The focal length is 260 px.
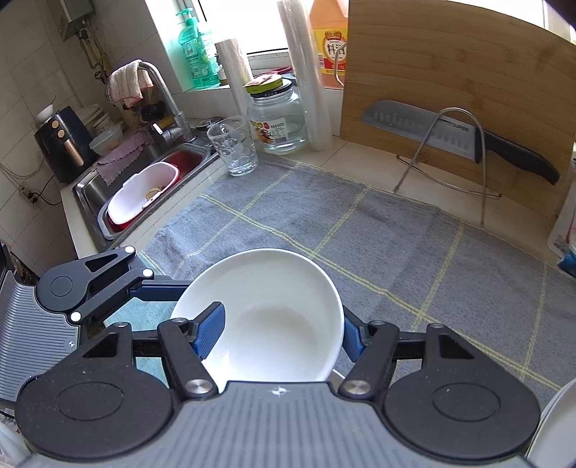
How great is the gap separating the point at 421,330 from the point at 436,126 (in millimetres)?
255

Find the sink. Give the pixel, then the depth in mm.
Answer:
[144, 187], 672 mm

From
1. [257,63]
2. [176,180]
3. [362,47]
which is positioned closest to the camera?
[362,47]

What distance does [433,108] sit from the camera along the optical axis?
11.03 inches

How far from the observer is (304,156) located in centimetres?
49.8

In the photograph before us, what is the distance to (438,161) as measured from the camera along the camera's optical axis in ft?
1.016

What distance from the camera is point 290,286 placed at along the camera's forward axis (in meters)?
0.150

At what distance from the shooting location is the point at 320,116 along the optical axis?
17.59 inches

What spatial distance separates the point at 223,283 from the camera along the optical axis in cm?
15.6

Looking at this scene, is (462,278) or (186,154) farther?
(186,154)

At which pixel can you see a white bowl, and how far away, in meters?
[274,281], 0.155 meters

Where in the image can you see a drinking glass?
(234, 148)

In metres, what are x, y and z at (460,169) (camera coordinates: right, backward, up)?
(0.244, -0.289, 0.103)

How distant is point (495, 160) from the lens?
245mm

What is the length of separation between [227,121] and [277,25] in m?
0.363

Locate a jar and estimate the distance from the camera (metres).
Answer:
(277, 119), 0.459 metres

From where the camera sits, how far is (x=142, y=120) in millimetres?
975

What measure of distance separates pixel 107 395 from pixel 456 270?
1.118 ft

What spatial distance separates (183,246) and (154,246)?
0.209 ft

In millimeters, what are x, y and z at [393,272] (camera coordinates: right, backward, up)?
(135, -295, -30)

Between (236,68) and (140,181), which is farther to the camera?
(140,181)
